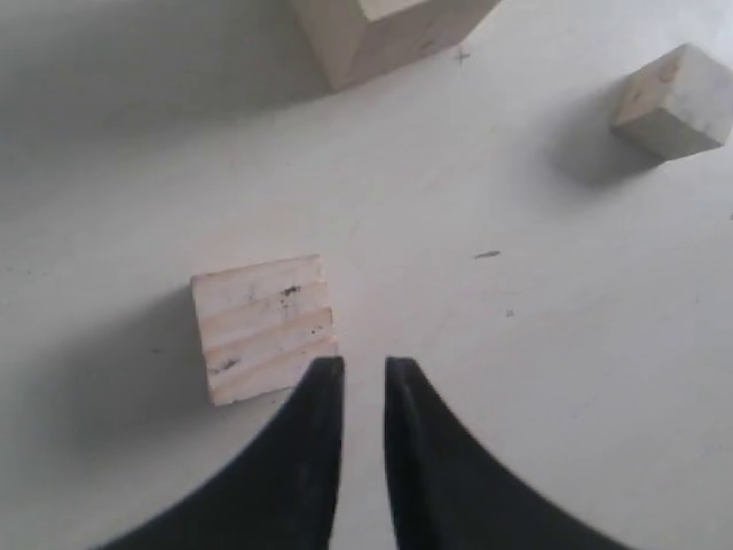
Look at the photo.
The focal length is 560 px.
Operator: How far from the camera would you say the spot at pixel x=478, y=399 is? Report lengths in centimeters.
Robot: 27.8
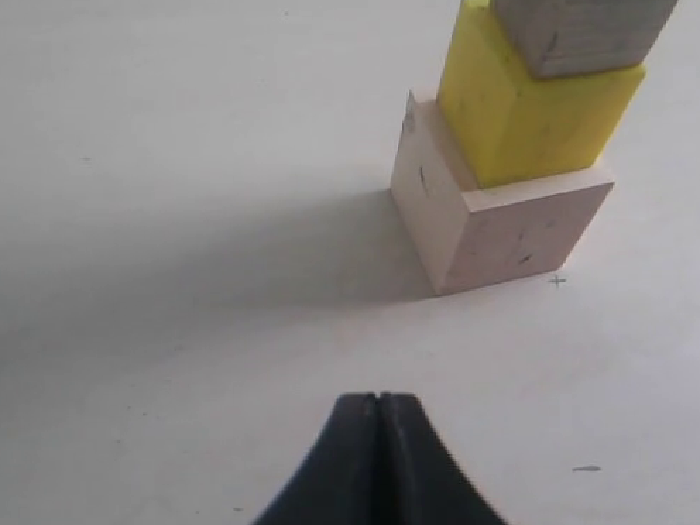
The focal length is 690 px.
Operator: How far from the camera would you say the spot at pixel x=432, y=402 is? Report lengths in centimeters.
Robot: 34.1
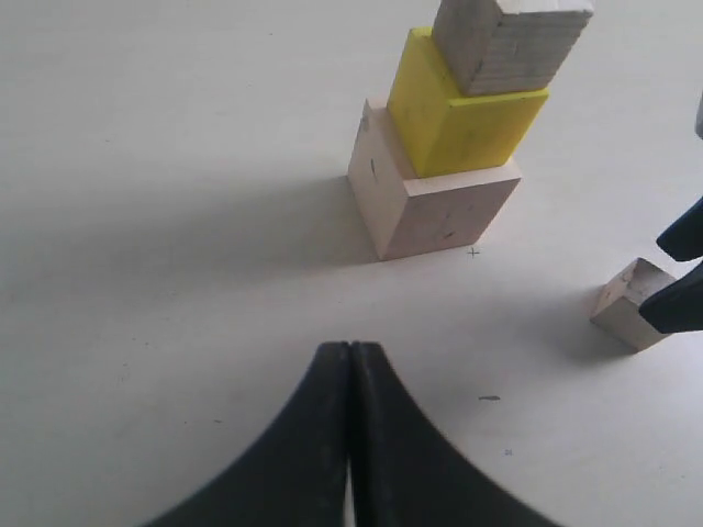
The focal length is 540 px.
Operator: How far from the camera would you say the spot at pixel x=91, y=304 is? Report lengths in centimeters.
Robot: 32.5
